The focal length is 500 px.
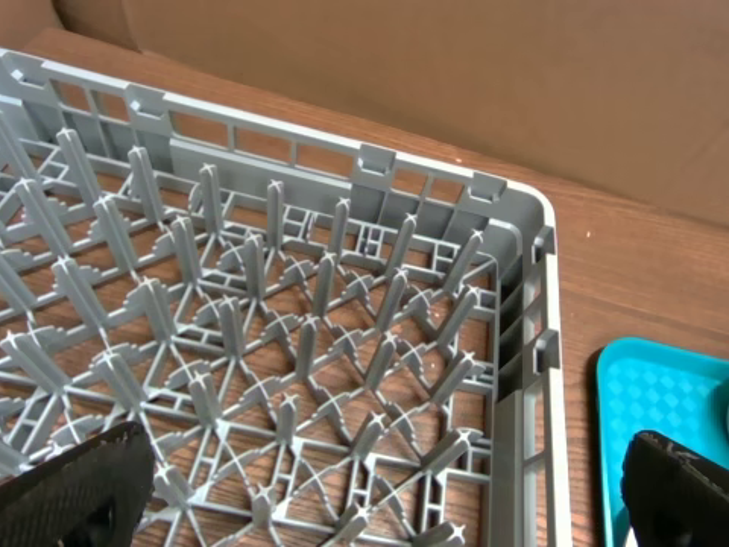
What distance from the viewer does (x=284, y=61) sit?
22.22 inches

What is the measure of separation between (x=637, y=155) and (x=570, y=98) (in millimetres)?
106

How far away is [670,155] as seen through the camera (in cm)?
51.7

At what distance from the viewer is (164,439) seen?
338mm

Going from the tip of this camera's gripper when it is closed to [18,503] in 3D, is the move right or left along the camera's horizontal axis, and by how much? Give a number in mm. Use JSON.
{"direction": "left", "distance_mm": 48}

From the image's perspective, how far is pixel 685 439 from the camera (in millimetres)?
409

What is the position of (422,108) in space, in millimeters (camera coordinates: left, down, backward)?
(-67, -188, -559)

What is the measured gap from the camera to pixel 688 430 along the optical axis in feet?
1.358

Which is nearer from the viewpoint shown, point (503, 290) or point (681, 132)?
point (503, 290)

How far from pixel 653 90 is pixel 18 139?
60.0cm

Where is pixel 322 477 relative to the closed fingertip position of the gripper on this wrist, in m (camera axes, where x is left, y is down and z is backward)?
(0.033, 0.108, -0.248)

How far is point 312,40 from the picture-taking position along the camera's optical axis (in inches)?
21.04

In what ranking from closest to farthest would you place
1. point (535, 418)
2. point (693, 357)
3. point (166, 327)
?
point (535, 418), point (166, 327), point (693, 357)

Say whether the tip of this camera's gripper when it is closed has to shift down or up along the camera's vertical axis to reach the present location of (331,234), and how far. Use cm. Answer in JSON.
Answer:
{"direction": "up", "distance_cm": 6.6}

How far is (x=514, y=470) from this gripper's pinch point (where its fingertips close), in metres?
0.274

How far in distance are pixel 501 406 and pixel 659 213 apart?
0.367 metres

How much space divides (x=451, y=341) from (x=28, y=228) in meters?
0.364

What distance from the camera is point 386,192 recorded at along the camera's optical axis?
0.435m

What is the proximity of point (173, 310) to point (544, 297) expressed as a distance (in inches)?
11.24

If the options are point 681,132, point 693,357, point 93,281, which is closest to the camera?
point 93,281

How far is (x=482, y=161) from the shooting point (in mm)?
575

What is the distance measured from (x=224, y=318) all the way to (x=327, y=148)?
0.164m

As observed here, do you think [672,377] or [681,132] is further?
[681,132]

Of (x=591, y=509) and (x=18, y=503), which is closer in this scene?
(x=18, y=503)

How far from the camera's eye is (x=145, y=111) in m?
0.416

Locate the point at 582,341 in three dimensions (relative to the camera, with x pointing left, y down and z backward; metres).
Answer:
(-0.205, 0.064, -0.454)

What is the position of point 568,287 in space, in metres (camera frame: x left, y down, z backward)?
(-0.206, 0.015, -0.488)
